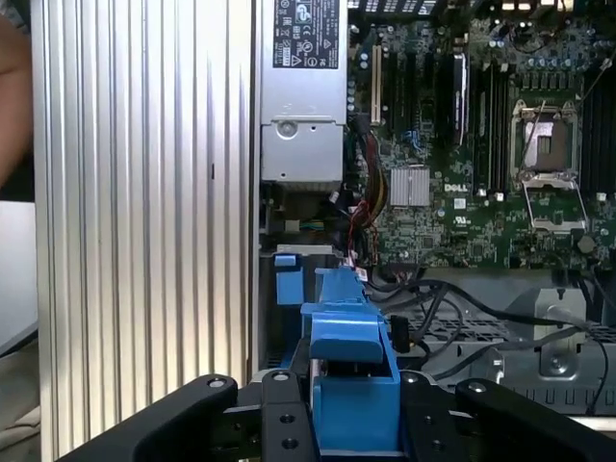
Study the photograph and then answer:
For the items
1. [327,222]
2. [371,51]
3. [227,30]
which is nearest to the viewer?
[327,222]

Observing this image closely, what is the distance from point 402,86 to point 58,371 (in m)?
0.53

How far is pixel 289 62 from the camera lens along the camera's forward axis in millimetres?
290

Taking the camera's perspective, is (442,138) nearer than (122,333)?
Yes

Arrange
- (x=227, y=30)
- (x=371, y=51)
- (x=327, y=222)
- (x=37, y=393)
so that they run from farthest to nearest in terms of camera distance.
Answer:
(x=37, y=393)
(x=227, y=30)
(x=371, y=51)
(x=327, y=222)

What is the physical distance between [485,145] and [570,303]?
0.599 feet

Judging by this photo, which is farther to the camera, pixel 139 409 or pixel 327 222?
pixel 139 409

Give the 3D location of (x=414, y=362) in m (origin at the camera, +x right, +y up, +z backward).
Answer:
(0.102, -0.120, -0.362)

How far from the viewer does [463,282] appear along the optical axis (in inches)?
17.87

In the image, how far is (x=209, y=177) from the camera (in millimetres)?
457

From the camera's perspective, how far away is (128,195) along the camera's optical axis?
0.46m

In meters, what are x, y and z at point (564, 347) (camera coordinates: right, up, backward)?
(0.247, -0.108, -0.363)

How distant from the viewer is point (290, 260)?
302 mm

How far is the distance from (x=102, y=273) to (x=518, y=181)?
1.649 feet

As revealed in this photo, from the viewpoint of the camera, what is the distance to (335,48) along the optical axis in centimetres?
29.0

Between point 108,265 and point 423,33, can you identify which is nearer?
point 423,33

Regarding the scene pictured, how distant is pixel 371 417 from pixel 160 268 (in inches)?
15.85

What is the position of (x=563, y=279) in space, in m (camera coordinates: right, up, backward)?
(0.305, -0.052, -0.449)

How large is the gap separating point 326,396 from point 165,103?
17.23 inches

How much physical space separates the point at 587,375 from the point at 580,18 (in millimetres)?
391

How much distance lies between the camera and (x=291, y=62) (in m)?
0.29

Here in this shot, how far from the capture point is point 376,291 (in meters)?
0.45

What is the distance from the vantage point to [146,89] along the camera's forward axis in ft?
1.49
